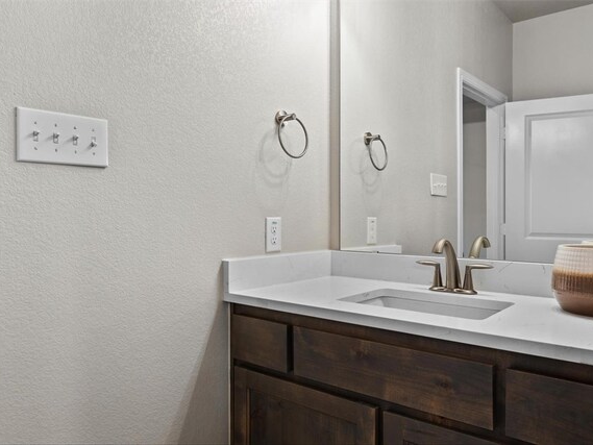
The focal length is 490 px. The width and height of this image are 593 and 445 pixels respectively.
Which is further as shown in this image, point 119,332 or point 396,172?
point 396,172

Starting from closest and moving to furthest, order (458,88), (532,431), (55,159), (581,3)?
(532,431)
(55,159)
(581,3)
(458,88)

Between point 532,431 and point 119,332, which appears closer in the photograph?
point 532,431

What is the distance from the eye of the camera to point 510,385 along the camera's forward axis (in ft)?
2.95

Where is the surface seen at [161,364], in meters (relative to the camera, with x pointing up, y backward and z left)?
(-0.37, -1.27, 0.35)

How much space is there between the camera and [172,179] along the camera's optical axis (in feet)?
4.21

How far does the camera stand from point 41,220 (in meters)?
1.04

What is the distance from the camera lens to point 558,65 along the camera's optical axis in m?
1.31

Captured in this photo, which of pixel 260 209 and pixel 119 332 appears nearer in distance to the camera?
pixel 119 332

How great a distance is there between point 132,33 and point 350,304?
85 centimetres

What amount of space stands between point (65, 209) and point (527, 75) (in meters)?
1.24

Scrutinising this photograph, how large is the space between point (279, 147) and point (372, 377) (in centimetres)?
81

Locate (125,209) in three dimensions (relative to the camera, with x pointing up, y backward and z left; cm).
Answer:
(3, -118, 41)

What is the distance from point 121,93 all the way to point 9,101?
0.83 feet

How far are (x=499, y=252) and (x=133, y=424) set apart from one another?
1097mm

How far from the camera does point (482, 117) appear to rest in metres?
1.44

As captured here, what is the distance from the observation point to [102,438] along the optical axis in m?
1.16

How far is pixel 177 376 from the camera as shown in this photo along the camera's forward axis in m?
1.31

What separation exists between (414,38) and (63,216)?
1.26 m

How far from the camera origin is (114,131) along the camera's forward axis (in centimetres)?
116

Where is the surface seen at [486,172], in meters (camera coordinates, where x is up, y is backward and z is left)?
(0.15, -1.44, -0.56)

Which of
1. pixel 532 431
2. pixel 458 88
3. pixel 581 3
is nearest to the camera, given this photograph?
pixel 532 431

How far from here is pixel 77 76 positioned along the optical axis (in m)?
1.09
